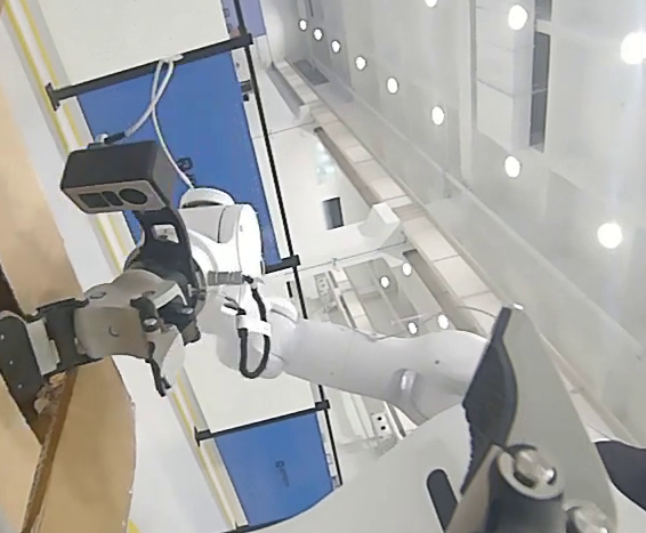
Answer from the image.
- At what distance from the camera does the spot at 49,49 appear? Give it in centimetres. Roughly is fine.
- 269 cm
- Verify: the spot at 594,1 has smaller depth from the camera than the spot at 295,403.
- no
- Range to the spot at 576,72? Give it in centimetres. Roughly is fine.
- 608 cm
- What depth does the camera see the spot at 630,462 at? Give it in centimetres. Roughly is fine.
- 57 cm
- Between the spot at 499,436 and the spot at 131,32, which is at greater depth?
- the spot at 131,32
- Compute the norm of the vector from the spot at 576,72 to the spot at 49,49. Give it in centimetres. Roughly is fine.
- 531 cm
